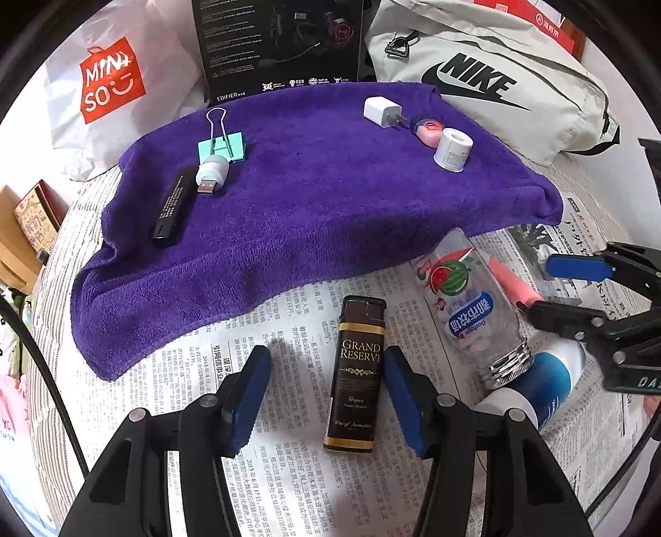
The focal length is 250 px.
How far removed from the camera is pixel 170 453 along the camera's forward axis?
94 mm

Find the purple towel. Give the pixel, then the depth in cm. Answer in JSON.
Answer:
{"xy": [330, 186], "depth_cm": 17.2}

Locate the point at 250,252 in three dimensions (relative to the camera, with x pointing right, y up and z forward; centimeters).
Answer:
(-3.4, 1.5, 10.8)

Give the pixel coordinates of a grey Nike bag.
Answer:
(495, 74)

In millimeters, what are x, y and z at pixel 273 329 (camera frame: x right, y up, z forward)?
(-28, -22, 130)

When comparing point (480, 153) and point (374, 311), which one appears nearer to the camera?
point (374, 311)

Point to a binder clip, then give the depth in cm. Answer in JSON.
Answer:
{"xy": [223, 144], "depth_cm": 18.0}

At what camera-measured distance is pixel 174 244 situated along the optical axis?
0.149m

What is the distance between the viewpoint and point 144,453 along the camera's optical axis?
1.83 inches

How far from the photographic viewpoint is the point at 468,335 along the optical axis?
105 mm

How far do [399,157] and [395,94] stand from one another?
0.387 ft

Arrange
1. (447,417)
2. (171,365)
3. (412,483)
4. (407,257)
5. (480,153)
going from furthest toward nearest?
(480,153)
(407,257)
(171,365)
(412,483)
(447,417)

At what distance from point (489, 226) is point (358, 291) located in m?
0.111

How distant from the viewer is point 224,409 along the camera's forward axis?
0.233ft

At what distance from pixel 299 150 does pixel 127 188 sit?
14.9cm

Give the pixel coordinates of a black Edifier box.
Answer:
(281, 41)

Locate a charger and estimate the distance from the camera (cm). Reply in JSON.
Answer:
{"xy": [380, 111], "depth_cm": 20.2}

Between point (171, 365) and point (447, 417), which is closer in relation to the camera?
point (447, 417)

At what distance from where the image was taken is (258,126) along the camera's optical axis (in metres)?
0.215

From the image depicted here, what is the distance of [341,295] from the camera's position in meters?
0.139

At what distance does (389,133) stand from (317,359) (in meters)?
0.220

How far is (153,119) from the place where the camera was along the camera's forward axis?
20.2 centimetres

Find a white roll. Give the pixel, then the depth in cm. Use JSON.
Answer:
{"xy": [452, 149], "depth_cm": 17.1}
